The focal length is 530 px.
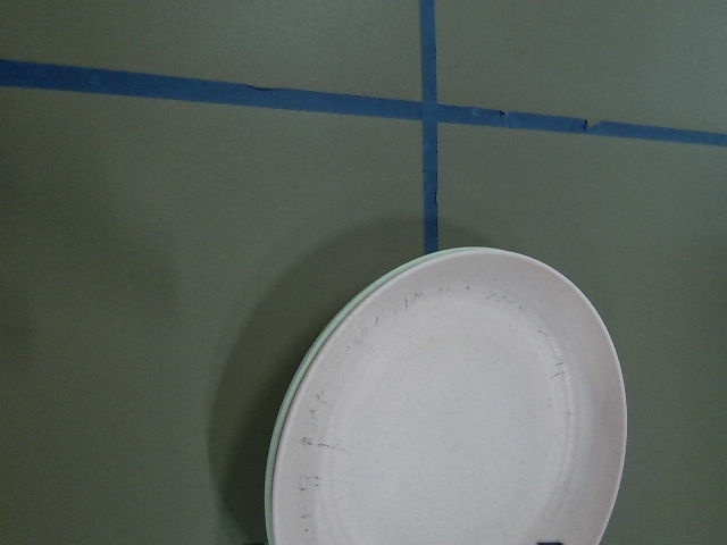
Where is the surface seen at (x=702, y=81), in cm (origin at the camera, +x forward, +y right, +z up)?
(40.5, 26.1, 15.0)

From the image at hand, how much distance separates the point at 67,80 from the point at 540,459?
32.2 cm

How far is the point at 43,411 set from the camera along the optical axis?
0.721 ft

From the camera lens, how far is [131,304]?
232 mm

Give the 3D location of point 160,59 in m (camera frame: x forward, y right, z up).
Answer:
(0.230, -0.088, 0.094)

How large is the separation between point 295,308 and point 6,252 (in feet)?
0.409

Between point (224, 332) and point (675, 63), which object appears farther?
point (675, 63)

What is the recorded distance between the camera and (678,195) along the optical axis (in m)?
0.402

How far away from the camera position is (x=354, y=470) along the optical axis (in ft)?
0.891

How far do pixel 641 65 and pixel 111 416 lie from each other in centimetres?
39.6

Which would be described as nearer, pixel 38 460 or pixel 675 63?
pixel 38 460

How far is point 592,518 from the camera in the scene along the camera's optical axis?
326mm

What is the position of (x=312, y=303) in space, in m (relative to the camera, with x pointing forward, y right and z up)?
(0.270, -0.026, -0.014)

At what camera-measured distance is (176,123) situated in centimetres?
23.5

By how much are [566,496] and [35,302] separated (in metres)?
0.312

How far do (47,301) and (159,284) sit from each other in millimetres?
44

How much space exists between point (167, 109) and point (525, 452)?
0.275m

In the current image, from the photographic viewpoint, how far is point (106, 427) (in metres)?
0.231

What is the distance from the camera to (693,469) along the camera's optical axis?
1.445 feet

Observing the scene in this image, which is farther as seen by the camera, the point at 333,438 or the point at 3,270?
the point at 333,438

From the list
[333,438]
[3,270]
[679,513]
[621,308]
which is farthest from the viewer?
[679,513]

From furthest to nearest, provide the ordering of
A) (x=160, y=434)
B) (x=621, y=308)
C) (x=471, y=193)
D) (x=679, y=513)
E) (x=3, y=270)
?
(x=679, y=513), (x=621, y=308), (x=471, y=193), (x=160, y=434), (x=3, y=270)

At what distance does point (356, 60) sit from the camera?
0.271 meters
